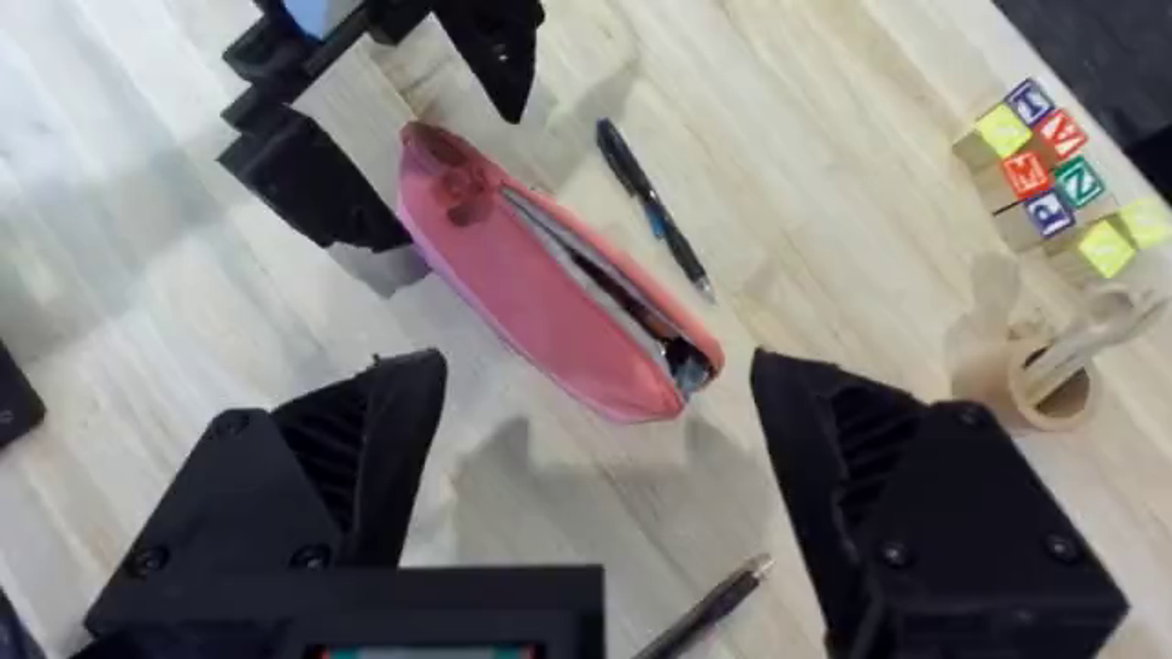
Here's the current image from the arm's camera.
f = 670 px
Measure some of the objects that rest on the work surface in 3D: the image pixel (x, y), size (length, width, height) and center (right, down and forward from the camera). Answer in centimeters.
1. pink pencil case: [577, 306]; [21.6, 6.9, 9.2]; [-2.9, -2.5, 39.6] cm
2. wooden cup: [995, 378]; [6.4, 5.3, 5.7]; [27.3, 4.1, 42.6] cm

